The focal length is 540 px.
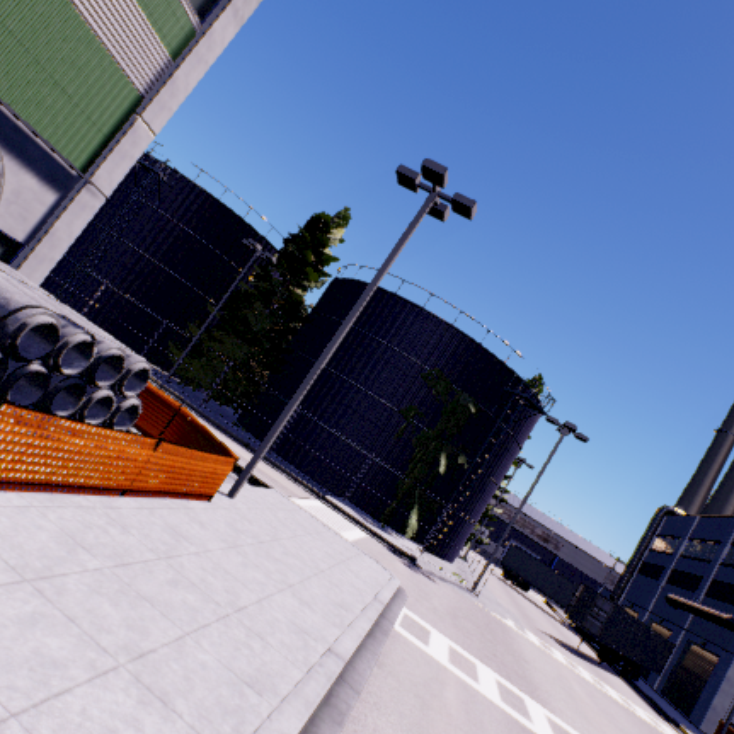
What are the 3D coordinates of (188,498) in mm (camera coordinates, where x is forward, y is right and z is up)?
(11147, -3632, -2669)

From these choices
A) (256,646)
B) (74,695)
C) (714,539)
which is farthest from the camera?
(714,539)

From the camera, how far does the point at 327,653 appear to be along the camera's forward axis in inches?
313

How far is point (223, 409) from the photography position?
132 ft

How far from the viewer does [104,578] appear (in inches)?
241

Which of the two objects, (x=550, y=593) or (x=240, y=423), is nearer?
(x=240, y=423)

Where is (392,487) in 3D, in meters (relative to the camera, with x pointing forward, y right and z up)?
(31.73, 1.50, -7.05)

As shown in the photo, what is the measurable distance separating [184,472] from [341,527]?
43.1ft

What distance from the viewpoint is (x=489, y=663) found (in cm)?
1541

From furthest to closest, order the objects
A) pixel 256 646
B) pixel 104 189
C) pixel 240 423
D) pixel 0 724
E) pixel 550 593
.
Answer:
1. pixel 550 593
2. pixel 240 423
3. pixel 104 189
4. pixel 256 646
5. pixel 0 724

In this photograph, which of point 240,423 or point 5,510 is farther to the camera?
point 240,423

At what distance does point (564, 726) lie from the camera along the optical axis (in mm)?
13858

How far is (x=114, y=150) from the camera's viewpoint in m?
16.3

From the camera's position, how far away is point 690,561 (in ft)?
155

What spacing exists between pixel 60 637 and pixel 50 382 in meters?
7.36

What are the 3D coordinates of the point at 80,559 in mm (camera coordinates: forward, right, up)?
(6195, -3220, -2169)

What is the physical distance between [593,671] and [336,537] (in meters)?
20.5

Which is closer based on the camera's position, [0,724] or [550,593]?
[0,724]

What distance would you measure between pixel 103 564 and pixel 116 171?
13961 millimetres

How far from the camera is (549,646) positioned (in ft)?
90.6

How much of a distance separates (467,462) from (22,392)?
26.6 meters

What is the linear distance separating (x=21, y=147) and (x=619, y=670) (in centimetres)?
4399

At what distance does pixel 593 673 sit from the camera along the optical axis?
2830cm
